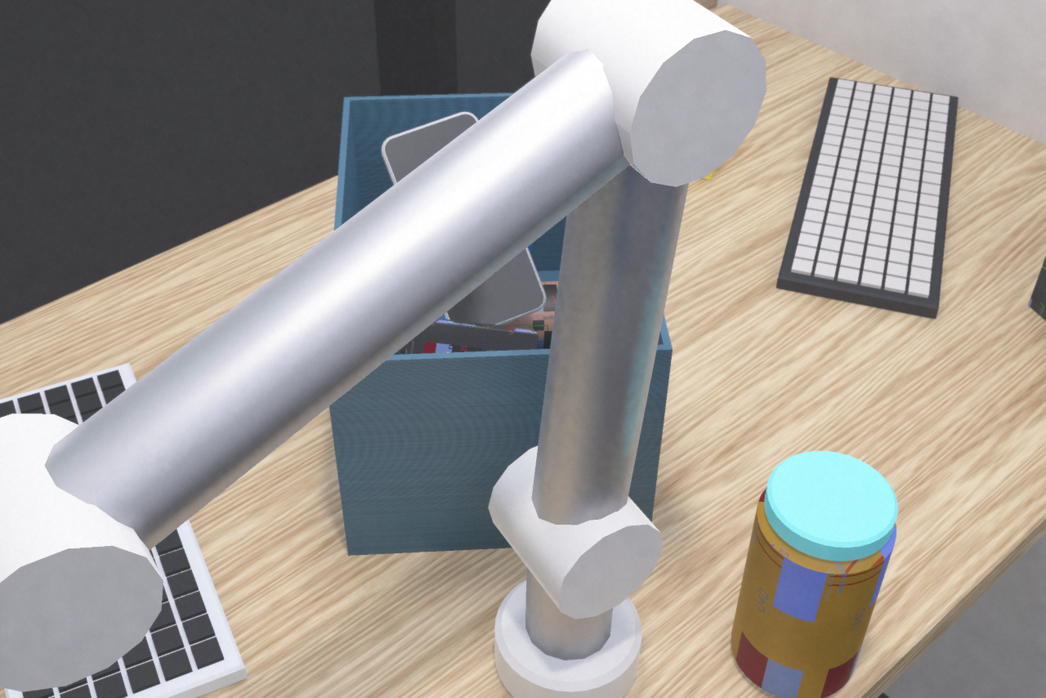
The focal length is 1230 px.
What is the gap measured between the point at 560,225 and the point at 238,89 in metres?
2.270

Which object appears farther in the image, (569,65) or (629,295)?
(629,295)

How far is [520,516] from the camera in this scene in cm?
65.5

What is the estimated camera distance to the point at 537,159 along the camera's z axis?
46.3 cm

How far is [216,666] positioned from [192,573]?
0.072 meters

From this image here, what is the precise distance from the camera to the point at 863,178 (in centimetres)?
112.6

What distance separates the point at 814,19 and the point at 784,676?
859 millimetres

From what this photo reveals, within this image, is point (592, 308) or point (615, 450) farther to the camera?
point (615, 450)

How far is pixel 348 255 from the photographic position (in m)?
0.448

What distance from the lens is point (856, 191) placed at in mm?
1109

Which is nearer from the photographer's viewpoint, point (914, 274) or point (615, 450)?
point (615, 450)

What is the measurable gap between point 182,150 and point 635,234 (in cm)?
252.2

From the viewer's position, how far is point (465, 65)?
318.8 cm

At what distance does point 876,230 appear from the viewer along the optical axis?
106.5 centimetres

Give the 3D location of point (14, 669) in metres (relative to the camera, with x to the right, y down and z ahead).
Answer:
(-0.171, 0.108, 0.414)

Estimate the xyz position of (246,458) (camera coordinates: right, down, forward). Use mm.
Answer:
(-99, 39, 442)

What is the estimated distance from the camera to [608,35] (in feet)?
1.562

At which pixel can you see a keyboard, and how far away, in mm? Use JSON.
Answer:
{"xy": [874, 199], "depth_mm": 1105}
